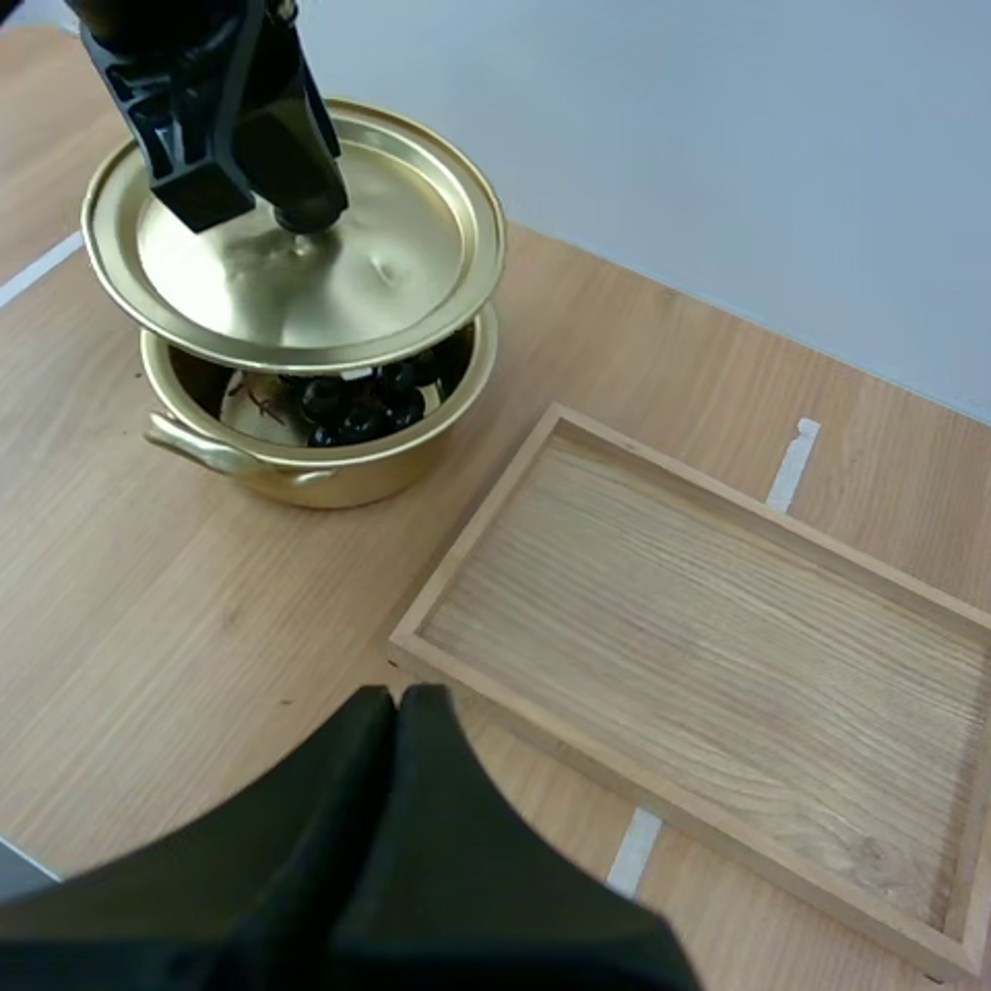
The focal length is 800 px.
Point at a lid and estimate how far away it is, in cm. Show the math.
Pixel: (250, 294)
Endpoints: (104, 286), (496, 201)
Size in pixels = √((496 − 104)² + (286 − 201)²) = 401 px
True size ≈ 16.5 cm
Depth = focal length × true size / size in pixels = 800 × 16.5 / 401 = 32.9 cm
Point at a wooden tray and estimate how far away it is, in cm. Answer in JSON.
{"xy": [806, 707], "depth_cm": 36.4}
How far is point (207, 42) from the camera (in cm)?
22.1
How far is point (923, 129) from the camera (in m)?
0.378
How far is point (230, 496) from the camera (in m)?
0.405
